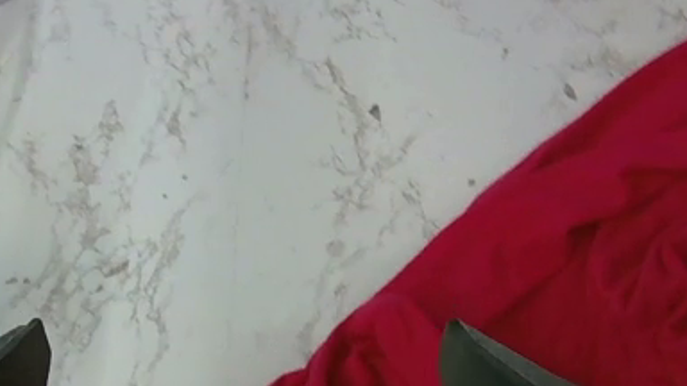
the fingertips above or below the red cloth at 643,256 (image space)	Below.
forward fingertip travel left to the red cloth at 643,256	0.143 metres.
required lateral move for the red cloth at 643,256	Right.
